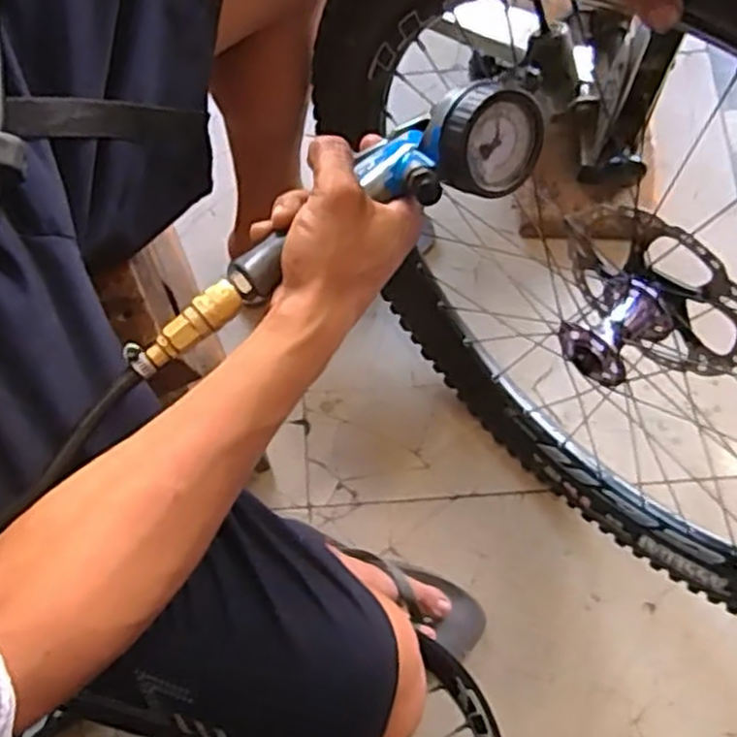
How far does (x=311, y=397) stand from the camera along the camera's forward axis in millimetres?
978

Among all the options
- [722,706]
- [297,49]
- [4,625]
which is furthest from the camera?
[722,706]

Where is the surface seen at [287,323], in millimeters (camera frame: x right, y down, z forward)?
(-44, -25, 414)

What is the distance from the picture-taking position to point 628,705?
0.871m

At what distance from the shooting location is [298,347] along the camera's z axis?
40.3 cm

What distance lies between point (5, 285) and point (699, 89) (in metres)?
0.977

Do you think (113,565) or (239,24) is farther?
(239,24)

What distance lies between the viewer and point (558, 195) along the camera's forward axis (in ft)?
3.294

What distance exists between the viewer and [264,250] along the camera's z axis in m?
0.442

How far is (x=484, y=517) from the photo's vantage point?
3.065 feet

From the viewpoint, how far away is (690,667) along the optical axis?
2.870ft

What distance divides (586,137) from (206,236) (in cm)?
51.8

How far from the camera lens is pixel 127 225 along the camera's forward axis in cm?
55.9

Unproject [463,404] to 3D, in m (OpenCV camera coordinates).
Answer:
(0.120, 0.046, 0.966)

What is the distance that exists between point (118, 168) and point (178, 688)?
1.110 feet

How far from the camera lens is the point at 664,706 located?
2.844 feet

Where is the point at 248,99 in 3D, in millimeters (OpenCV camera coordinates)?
(-115, -259, 730)

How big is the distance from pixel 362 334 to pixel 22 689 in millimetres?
702

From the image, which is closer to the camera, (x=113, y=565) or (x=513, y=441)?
(x=113, y=565)

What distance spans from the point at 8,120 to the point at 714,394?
828mm

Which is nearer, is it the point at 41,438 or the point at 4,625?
the point at 4,625

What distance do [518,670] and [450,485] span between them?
23.0 centimetres

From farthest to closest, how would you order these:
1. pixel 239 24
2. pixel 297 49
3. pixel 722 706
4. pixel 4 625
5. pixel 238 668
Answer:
pixel 722 706, pixel 297 49, pixel 239 24, pixel 238 668, pixel 4 625
